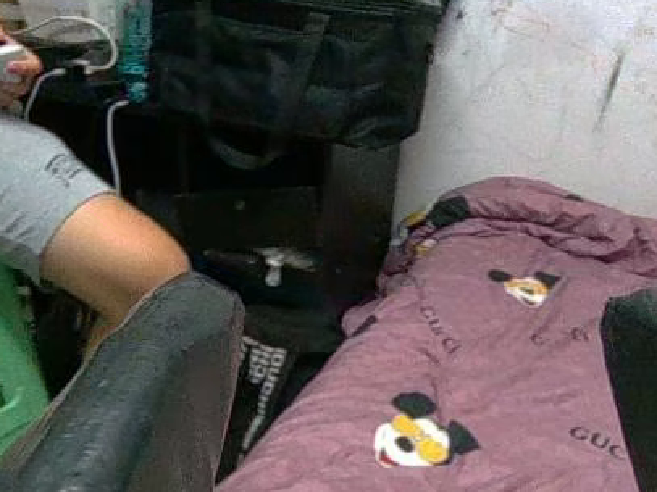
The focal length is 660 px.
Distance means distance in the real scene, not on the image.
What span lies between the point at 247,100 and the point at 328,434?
1.696 feet

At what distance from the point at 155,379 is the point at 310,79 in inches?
35.93

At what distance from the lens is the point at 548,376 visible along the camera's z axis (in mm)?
781

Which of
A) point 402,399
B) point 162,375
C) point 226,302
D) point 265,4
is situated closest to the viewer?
point 162,375

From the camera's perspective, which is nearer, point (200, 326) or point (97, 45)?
point (200, 326)

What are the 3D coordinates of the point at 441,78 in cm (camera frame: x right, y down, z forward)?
(21.5, -31.5, 123.9)

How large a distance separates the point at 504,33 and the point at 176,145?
1.985ft

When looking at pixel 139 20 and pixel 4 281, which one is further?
pixel 139 20

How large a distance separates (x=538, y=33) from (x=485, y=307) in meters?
0.52

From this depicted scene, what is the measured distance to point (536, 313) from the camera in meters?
0.93

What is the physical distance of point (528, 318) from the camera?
2.998 feet

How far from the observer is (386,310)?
3.086 feet

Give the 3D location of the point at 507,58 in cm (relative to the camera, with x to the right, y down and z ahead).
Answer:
(32.4, -33.6, 117.5)

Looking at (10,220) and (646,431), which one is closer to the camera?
(646,431)

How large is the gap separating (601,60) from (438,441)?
0.76 m

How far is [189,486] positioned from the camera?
7.6 centimetres

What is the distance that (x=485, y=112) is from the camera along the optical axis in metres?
1.22

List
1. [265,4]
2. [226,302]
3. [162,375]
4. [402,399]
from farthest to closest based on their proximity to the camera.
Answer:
1. [265,4]
2. [402,399]
3. [226,302]
4. [162,375]

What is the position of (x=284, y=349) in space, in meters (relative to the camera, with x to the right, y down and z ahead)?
(-0.068, 0.168, 1.053)

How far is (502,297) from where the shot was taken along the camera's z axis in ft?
3.18

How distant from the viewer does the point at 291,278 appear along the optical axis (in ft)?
3.67

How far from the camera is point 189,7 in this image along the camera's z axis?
0.98 metres

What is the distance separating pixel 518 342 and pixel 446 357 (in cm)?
11.1
